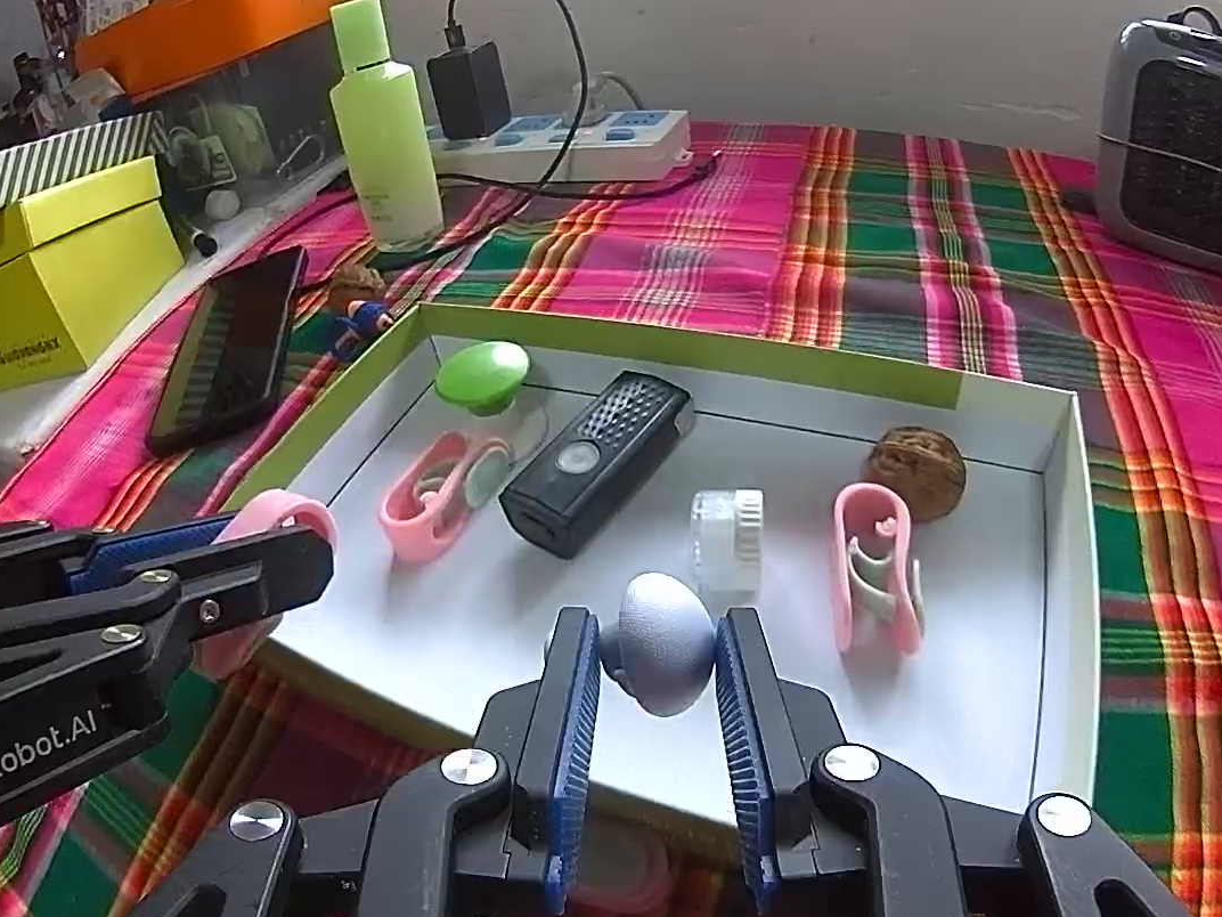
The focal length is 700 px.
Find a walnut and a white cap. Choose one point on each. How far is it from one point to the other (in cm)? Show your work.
Walnut: pixel (917, 464), depth ≈ 19.0 cm
White cap: pixel (726, 520), depth ≈ 18.1 cm
Difference across the image ≈ 5.8 cm
Depth difference = 19.0 − 18.1 = 0.9 cm
Distance = √(difference across the image² + depth difference²) = √(5.8² + 0.9²) = 5.9 cm
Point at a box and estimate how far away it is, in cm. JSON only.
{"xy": [993, 712], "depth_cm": 15.6}
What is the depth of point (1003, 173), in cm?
39.6
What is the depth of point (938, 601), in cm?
18.3
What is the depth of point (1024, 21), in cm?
42.4
